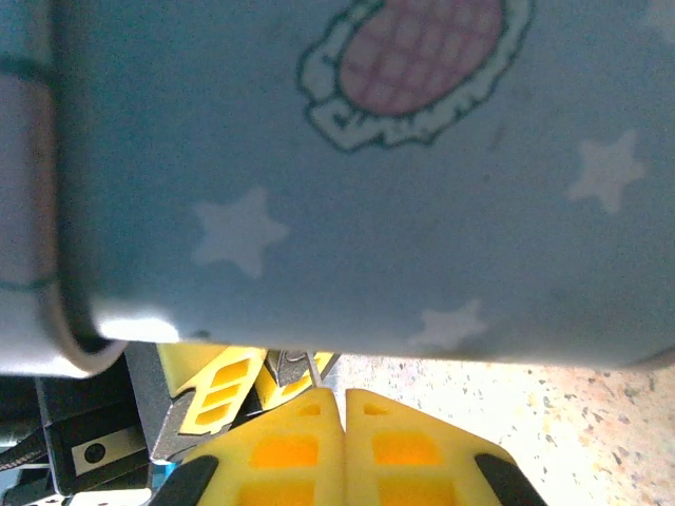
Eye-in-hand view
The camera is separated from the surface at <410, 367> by 7.7 in.
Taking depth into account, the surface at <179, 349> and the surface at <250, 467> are 1.9 in apart.
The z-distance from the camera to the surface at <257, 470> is 2.4 in.
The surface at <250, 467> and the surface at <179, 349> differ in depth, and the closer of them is the surface at <250, 467>.
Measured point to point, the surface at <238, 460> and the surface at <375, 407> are 1.1 in apart.
